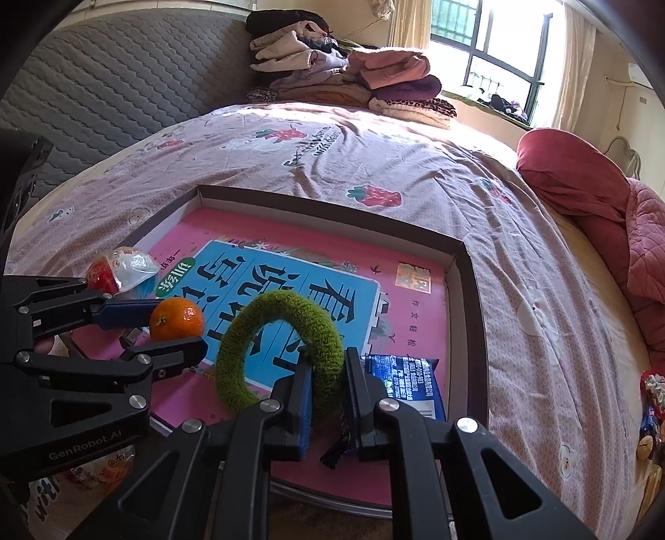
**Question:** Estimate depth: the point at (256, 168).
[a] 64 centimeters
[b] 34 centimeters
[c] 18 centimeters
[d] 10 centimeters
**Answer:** [b] 34 centimeters

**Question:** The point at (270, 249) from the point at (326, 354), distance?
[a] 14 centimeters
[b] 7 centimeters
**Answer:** [a] 14 centimeters

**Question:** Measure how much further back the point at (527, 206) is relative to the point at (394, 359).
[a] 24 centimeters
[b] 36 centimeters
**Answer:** [a] 24 centimeters

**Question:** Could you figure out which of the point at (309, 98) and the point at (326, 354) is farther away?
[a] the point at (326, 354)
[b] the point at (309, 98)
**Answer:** [b] the point at (309, 98)

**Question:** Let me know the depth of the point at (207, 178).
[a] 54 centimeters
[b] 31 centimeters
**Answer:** [b] 31 centimeters

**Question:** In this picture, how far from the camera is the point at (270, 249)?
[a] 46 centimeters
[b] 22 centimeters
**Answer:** [b] 22 centimeters

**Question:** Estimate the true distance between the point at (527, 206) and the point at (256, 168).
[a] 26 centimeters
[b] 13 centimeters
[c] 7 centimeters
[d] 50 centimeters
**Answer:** [d] 50 centimeters

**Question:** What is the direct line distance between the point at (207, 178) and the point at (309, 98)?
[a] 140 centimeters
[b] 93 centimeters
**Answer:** [b] 93 centimeters

